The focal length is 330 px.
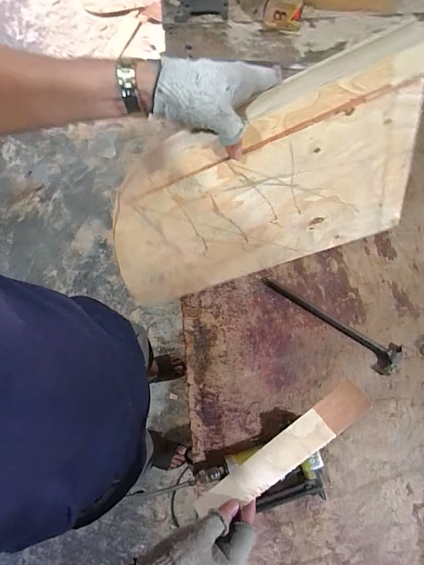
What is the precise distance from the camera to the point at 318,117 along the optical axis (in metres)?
0.401

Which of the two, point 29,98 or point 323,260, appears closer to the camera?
point 29,98

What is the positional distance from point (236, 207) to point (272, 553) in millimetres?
564

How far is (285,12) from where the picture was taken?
3.226 feet

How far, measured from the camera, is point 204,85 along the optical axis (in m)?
0.365

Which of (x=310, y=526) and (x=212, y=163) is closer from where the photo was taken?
(x=212, y=163)

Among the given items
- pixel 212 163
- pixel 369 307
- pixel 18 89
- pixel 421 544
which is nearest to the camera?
pixel 18 89

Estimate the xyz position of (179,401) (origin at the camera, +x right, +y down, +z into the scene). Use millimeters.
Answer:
(-134, 491, 1284)

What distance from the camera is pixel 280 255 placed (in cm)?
60.7

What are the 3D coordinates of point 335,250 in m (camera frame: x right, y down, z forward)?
(0.272, -0.065, 0.738)

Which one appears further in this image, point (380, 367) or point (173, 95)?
point (380, 367)

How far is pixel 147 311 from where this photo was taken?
1.434 m

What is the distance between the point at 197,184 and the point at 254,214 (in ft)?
0.350

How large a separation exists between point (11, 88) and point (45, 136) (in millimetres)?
1654

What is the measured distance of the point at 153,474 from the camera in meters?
1.165

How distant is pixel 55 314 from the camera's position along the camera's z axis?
371 mm

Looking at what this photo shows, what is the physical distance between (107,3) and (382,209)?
2.376 metres

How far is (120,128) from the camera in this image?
1787 millimetres

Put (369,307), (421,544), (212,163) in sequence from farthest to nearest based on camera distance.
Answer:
(369,307) > (421,544) > (212,163)

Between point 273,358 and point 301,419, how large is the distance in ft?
0.813

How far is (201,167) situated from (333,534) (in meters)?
0.618

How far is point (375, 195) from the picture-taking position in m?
0.505

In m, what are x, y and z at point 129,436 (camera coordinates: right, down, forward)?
(-0.111, 0.208, 0.415)
